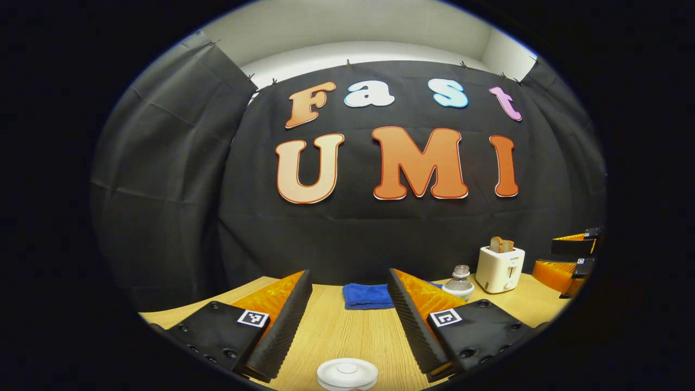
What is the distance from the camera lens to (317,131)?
67.2 cm

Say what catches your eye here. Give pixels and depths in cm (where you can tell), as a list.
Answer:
- blue cloth (367, 296): 45.2 cm
- wooden table (353, 331)
- white toaster (499, 262)
- white teacup lid (347, 373)
- water bottle (460, 281)

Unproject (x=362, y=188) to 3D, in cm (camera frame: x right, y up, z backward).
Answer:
(4.7, 4.1, -59.5)

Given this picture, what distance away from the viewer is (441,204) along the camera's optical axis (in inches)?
21.41

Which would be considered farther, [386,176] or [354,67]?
[354,67]

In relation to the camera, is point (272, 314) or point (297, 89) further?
point (297, 89)

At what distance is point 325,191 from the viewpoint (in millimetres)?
617

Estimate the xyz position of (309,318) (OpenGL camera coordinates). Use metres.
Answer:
(-0.107, -0.371, -0.357)

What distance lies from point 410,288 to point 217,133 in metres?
0.974

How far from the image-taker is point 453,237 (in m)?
0.531

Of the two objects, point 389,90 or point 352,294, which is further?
point 389,90

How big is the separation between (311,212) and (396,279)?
526 mm

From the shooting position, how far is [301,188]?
2.099 ft

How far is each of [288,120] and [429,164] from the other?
667 millimetres

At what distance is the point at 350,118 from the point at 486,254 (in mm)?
791

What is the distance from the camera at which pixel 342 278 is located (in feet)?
1.913

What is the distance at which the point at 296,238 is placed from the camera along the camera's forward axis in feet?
2.032

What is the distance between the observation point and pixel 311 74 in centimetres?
74.7
